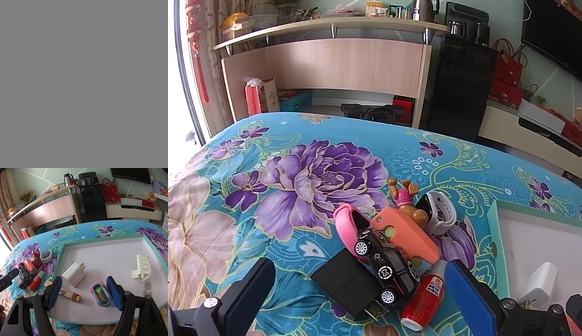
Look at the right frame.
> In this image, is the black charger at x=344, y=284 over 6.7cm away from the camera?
Yes
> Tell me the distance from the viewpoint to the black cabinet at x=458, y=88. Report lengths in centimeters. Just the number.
109.0
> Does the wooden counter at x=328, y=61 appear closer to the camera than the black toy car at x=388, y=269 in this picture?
No
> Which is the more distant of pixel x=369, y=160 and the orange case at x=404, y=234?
pixel x=369, y=160
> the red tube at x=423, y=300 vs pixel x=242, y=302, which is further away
red tube at x=423, y=300
